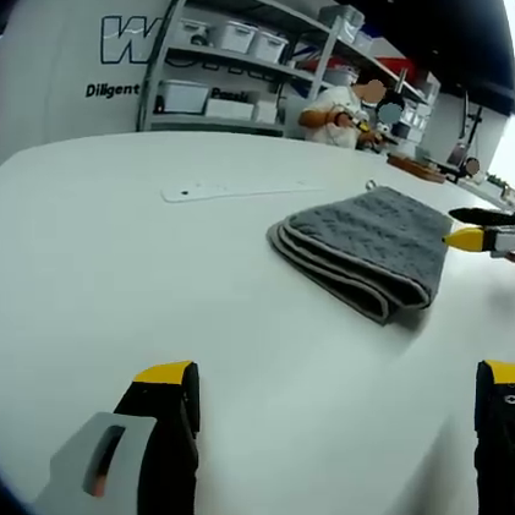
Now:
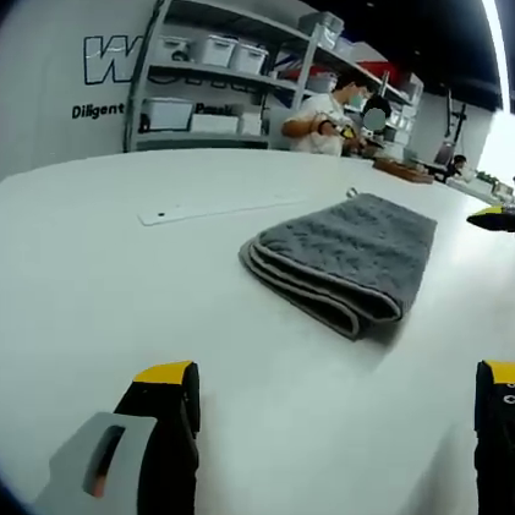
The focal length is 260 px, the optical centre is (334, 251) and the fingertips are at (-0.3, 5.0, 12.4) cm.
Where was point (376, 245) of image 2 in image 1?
[399, 236]
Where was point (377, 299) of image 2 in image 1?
[407, 285]
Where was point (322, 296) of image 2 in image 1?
[354, 281]
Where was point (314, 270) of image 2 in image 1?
[347, 255]
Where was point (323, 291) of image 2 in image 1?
[355, 276]
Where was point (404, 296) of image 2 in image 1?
[431, 285]
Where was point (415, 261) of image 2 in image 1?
[434, 254]
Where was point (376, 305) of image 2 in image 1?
[405, 292]
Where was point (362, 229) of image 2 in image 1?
[386, 220]
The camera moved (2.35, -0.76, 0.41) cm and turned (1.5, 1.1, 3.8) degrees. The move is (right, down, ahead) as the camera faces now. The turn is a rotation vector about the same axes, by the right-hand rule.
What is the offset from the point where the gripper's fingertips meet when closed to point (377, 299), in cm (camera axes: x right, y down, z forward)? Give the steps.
In image 1: (407, 285)
Lens distortion: too large to triangulate
Estimated depth ~ 20.4 cm
Right of the camera = (x - centre x) * depth / focal length = (377 - 334) * 20.4 / 260 = 3.4 cm
Down from the camera = (y - centre y) * depth / focal length = (299 - 251) * 20.4 / 260 = 3.8 cm
From the fingertips = (right, down, depth) - fingertips = (3.4, 3.8, 20.4) - (-0.3, 5.0, 12.4) = (3.7, -1.2, 8.0) cm
Is that point where the fingertips would close? no
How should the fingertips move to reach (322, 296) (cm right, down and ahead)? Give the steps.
In image 1: (354, 281)
Lens distortion: small
With the camera's turn undone = (354, 281) rotated by (-1.5, -1.1, -3.8) degrees = (351, 287)
Disparity in x = 351 - 322 = 29 px
Pixels from centre = 351 - 334 = 17 px
Depth = (focal length * move right - pixels from centre * move ahead) / disparity = (260 * 2.35 - 17 * 0.41) / 29 = (611 - 6.97) / 29 = 604.03 / 29 = 20.8 cm
Right of the camera = (x - centre x) * depth / focal length = (322 - 334) * 20.8 / 260 = -1.0 cm
Down from the camera = (y - centre y) * depth / focal length = (296 - 251) * 20.8 / 260 = 3.6 cm
From the fingertips = (right, down, depth) - fingertips = (-1.0, 3.6, 20.8) - (-0.3, 5.0, 12.4) = (-0.7, -1.4, 8.4) cm
Is that point where the fingertips would close? no
